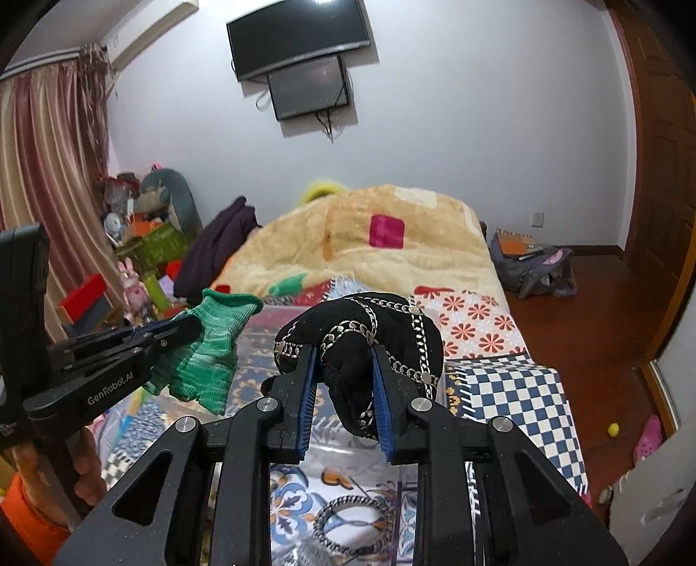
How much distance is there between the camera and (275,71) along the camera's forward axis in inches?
39.52

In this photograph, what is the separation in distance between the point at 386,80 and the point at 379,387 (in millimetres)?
1441

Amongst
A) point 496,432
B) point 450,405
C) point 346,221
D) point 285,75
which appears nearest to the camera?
point 496,432

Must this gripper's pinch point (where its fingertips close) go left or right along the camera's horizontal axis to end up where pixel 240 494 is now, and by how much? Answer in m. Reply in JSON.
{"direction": "left", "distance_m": 0.022}

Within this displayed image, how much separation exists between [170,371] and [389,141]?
139.3cm

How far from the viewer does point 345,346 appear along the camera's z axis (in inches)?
4.69

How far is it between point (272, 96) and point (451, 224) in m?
1.132

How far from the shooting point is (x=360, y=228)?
0.647 m

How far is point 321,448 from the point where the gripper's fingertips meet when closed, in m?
0.147

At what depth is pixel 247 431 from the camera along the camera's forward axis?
6.2cm

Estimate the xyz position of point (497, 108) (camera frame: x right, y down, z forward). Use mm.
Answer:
(813, -932, 979)

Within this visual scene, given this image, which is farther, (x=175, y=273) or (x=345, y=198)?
(x=175, y=273)

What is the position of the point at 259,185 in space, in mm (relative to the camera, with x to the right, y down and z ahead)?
(-484, -617, 1472)

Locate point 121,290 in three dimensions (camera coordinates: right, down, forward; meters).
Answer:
(-1.466, 0.008, 1.365)

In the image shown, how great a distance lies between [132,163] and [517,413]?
2.440 m

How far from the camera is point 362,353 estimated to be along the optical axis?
0.389 ft

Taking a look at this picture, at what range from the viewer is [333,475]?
7.77 inches

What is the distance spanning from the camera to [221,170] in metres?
1.441

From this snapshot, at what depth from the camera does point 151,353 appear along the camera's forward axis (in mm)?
124

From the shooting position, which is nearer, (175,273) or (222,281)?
(222,281)

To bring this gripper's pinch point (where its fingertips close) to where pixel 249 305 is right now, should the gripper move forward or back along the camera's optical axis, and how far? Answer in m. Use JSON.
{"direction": "forward", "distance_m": 0.092}

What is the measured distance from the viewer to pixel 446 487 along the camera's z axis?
0.043 metres

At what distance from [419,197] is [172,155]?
5.452 ft

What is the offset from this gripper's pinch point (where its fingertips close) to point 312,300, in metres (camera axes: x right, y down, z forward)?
(-0.048, -0.018, 0.321)

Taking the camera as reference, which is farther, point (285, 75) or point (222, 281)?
point (285, 75)

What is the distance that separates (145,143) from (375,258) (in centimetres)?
193.6

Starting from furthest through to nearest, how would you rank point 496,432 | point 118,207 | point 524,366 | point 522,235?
point 118,207, point 522,235, point 524,366, point 496,432
